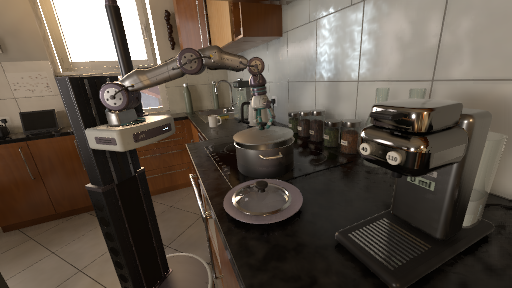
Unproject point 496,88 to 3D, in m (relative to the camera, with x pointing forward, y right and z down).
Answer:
(0.568, 0.649, -0.150)

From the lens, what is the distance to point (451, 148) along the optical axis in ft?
1.068

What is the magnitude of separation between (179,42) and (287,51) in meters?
1.614

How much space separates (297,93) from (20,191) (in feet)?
8.756

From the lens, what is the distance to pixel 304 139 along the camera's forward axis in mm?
1242

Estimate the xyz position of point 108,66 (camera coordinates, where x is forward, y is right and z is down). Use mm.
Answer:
(2337, -1638, -861)

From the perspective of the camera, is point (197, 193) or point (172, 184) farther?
point (172, 184)

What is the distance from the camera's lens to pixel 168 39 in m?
2.388

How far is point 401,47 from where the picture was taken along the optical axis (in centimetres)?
76.7

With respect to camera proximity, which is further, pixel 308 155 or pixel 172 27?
pixel 172 27

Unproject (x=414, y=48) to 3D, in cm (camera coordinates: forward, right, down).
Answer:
(72.9, 54.9, -33.1)

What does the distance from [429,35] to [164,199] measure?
259.0 cm

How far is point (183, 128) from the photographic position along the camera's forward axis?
7.930 feet

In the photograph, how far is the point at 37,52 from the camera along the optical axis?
6.598 feet

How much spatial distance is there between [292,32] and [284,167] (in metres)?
0.976

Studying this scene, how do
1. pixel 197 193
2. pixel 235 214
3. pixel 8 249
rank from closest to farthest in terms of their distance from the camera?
pixel 235 214 < pixel 197 193 < pixel 8 249

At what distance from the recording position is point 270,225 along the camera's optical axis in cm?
55.1

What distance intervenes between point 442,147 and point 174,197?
255.6 centimetres

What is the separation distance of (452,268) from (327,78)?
0.941 metres

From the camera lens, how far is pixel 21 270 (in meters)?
1.604

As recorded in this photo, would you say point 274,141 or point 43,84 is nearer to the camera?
point 274,141

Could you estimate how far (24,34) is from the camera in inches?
76.64

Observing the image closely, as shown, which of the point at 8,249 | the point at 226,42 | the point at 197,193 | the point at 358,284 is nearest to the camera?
the point at 358,284
